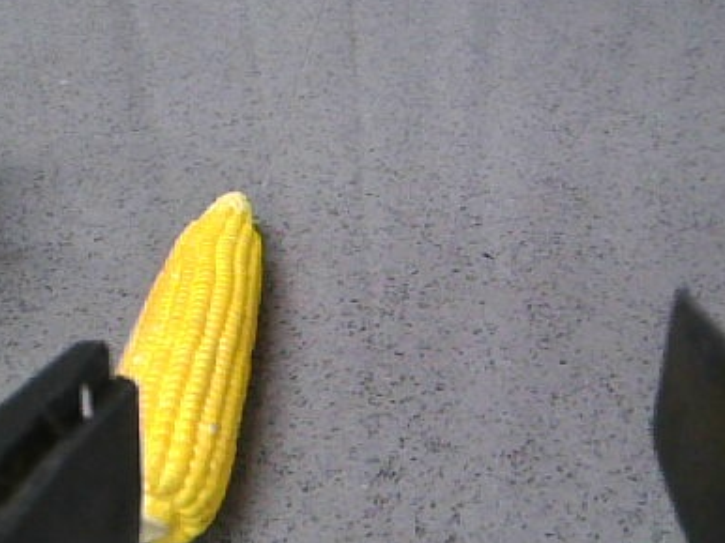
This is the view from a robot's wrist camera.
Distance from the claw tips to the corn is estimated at 245 millimetres.
